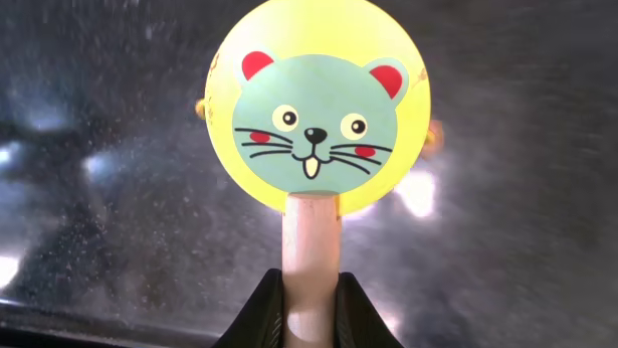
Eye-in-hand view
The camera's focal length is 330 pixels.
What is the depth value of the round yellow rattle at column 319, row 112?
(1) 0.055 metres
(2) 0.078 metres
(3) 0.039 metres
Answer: 2
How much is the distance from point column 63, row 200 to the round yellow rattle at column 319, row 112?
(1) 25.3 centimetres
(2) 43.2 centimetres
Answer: 1
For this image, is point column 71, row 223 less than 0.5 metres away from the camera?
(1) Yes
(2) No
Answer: 1
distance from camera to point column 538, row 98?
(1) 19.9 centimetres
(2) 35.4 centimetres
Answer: 1
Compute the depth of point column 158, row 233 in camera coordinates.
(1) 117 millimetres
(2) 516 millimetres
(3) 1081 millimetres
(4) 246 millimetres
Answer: 4
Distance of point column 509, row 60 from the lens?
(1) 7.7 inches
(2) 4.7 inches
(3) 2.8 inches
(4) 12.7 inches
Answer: 1
